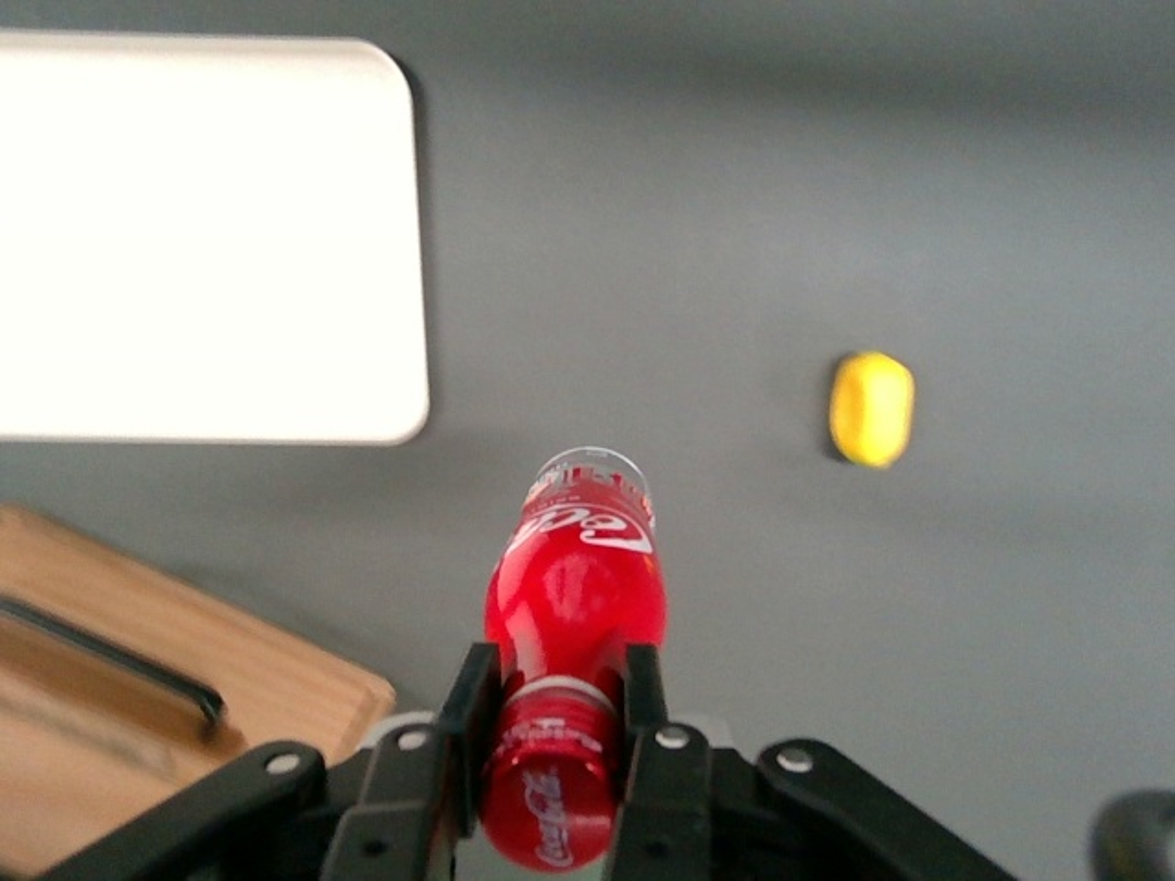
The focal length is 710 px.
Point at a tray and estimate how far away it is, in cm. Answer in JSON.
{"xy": [204, 237], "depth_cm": 48.7}
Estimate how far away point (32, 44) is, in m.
0.451
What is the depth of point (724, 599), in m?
0.576
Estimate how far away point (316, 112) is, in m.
0.464
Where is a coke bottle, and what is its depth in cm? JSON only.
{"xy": [573, 584], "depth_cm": 16.9}
